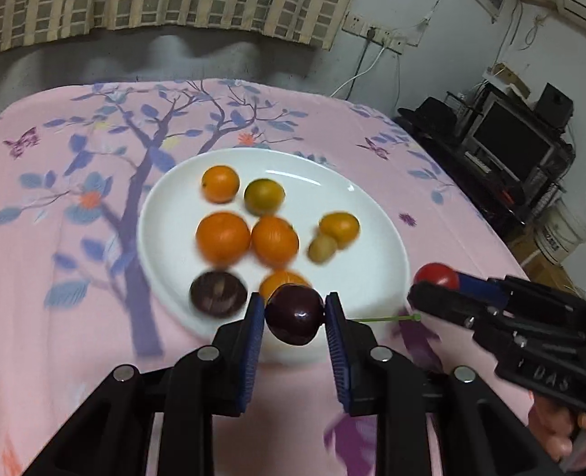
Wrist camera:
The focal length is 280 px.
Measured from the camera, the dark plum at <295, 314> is 0.12 m away.
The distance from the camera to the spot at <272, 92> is 0.54 m.
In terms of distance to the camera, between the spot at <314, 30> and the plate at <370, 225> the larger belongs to the spot at <314, 30>.
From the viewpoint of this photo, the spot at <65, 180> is 0.23 m away.
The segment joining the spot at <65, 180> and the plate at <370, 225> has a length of 0.36 m.
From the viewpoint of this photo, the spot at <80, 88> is 0.36 m away.
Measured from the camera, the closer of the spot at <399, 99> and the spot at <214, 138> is the spot at <214, 138>.
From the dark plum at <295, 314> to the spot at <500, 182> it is 1.23 m.
